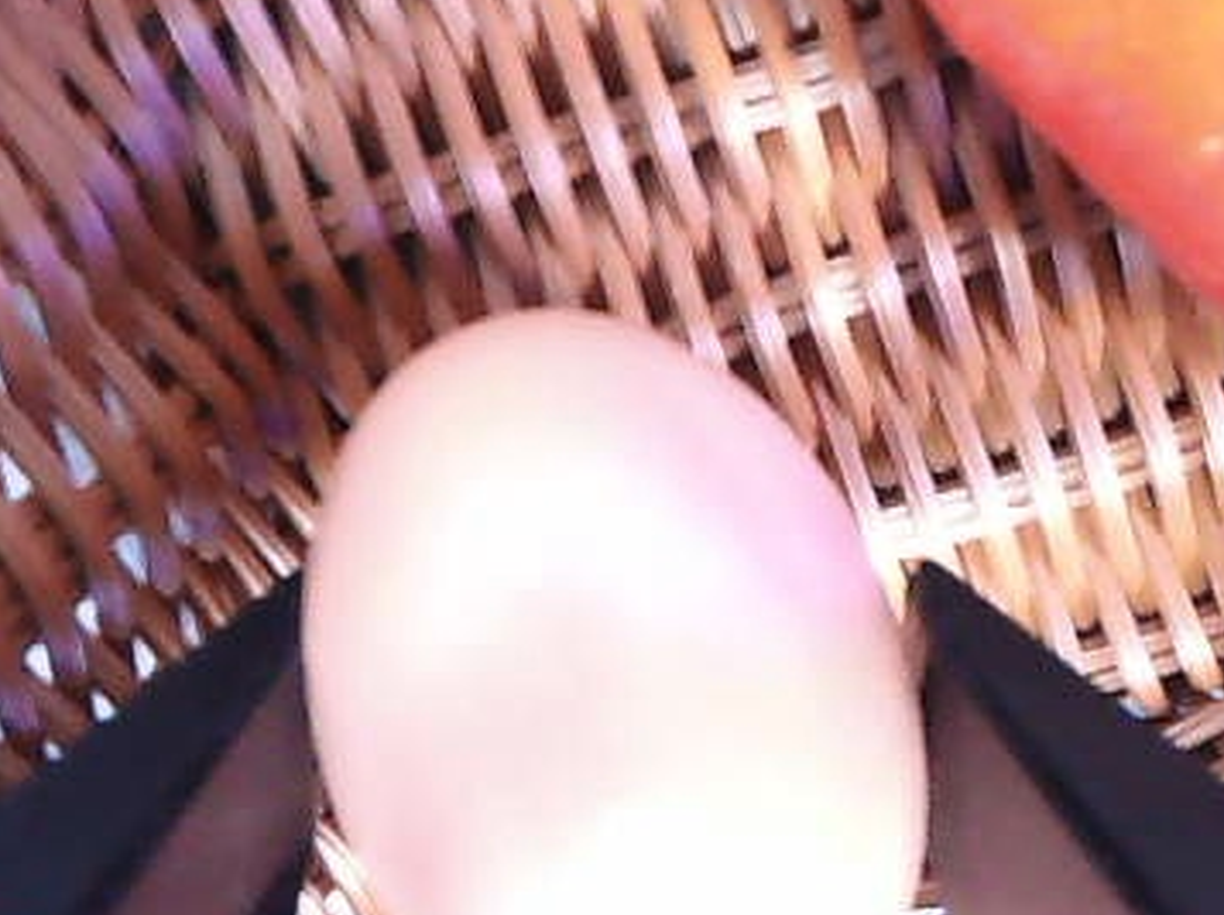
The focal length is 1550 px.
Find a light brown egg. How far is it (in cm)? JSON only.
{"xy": [615, 697], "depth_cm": 9.6}
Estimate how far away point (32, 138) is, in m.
0.121
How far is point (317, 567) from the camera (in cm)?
11.0
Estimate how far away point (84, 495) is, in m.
0.122
